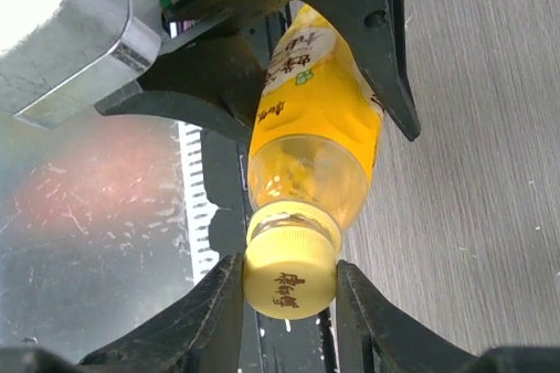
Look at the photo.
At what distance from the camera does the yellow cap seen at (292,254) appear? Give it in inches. 5.4 in
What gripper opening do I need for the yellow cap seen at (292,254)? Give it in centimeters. 2.7 cm
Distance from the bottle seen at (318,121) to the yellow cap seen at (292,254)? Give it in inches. 2.5 in
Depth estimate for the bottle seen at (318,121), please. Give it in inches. 7.0 in
